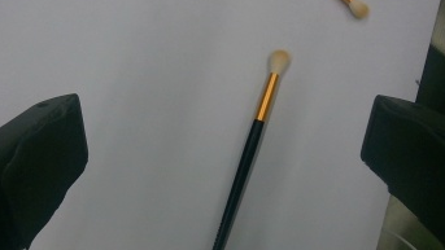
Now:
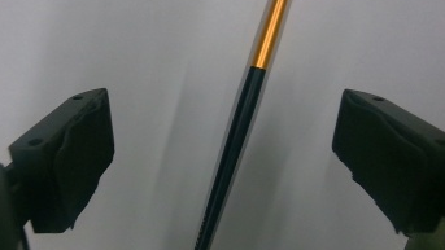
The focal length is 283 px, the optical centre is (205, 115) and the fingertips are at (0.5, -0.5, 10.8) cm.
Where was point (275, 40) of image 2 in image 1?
[270, 103]
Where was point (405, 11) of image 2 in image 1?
[358, 87]
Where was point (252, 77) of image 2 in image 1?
[254, 126]
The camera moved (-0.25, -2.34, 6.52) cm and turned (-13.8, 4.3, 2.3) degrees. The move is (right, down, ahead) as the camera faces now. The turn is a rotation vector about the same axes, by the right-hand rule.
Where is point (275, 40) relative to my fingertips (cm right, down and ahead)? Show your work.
Match in image 1: (270, 103)
Lens distortion: small
With the camera's turn undone = (270, 103) rotated by (13.8, -4.3, -2.3) degrees = (248, 31)
Parallax in x = 248 - 275 = -27 px
Pixels from centre = 248 - 205 = 43 px
Depth = (focal length * move right - pixels from centre * move ahead) / parallax = (283 * (-0.25) - 43 * 6.52) / (-27) = (-70.75 - 280.36) / (-27) = -351.11 / (-27) = 13.0 cm
Right of the camera = (x - centre x) * depth / focal length = (275 - 205) * 13.0 / 283 = 3.2 cm
Down from the camera = (y - centre y) * depth / focal length = (40 - 115) * 13.0 / 283 = -3.4 cm
From the fingertips = (right, down, depth) - fingertips = (3.2, -3.4, 13.0) - (0.5, -0.5, 10.8) = (2.7, -2.9, 2.2) cm
Between the fingers? no
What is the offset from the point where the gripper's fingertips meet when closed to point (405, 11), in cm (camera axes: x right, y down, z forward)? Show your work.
Match in image 1: (358, 87)
Lens distortion: small
With the camera's turn undone = (358, 87) rotated by (13.8, -4.3, -2.3) degrees = (337, 12)
Parallax in x = 337 - 405 = -68 px
Pixels from centre = 337 - 205 = 132 px
Depth = (focal length * move right - pixels from centre * move ahead) / parallax = (283 * (-0.25) - 132 * 6.52) / (-68) = (-70.75 - 860.64) / (-68) = -931.39 / (-68) = 13.7 cm
Right of the camera = (x - centre x) * depth / focal length = (405 - 205) * 13.7 / 283 = 9.7 cm
Down from the camera = (y - centre y) * depth / focal length = (11 - 115) * 13.7 / 283 = -5.0 cm
From the fingertips = (right, down, depth) - fingertips = (9.7, -5.0, 13.7) - (0.5, -0.5, 10.8) = (9.2, -4.5, 2.9) cm
Between the fingers? no
